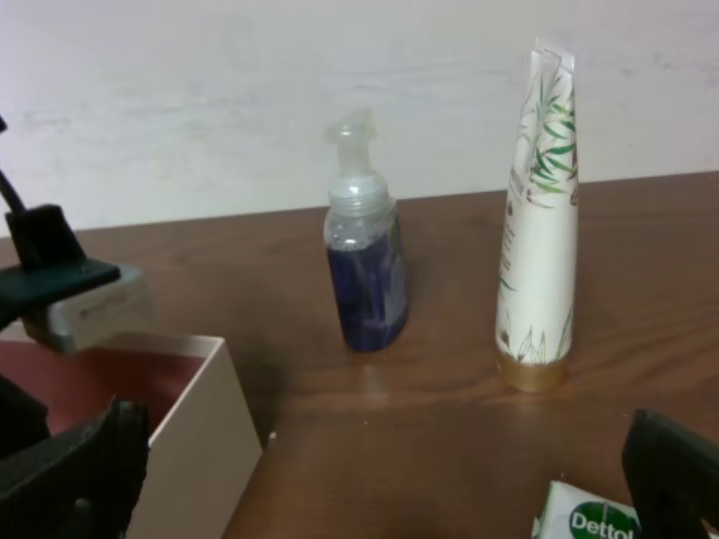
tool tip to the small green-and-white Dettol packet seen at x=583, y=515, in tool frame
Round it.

Right: 9 cm, down: 12 cm, forward: 8 cm

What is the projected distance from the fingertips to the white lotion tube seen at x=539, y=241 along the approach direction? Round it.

Roughly 18 cm

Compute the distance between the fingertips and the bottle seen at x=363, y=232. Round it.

Roughly 24 cm

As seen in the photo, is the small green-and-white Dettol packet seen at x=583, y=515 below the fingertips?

Yes

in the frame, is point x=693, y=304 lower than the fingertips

No

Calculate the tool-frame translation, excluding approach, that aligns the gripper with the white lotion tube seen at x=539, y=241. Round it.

Right: 8 cm, down: 3 cm

